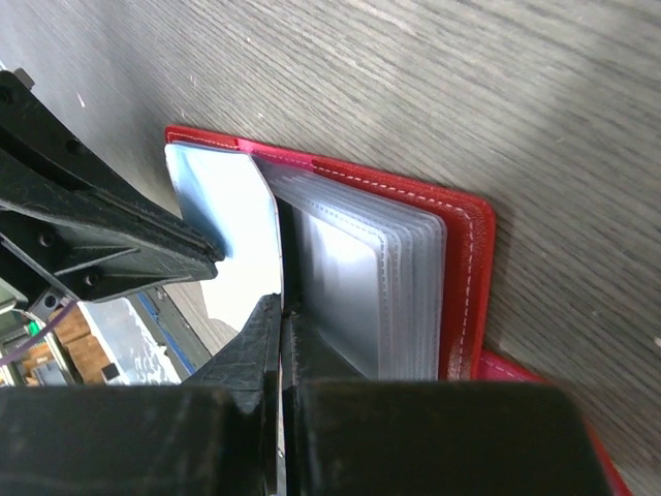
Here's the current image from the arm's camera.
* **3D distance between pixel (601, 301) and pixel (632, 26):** 4.8 cm
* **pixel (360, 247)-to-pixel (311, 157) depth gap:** 2.4 cm
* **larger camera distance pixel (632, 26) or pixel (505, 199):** pixel (505, 199)
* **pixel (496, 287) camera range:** 10.7 cm
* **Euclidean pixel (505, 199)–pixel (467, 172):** 1.0 cm
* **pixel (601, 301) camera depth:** 9.0 cm
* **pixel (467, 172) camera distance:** 10.0 cm
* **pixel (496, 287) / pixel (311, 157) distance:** 6.4 cm
